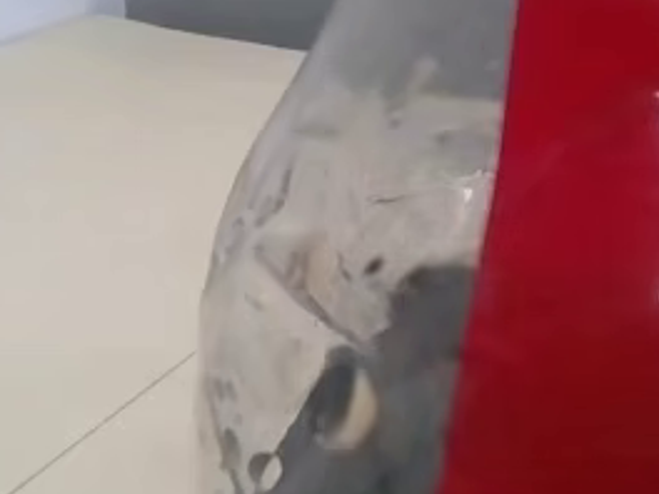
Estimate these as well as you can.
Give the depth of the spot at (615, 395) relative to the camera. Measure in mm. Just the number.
75
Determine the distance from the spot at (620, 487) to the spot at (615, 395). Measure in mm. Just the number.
10
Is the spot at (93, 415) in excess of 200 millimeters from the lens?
yep
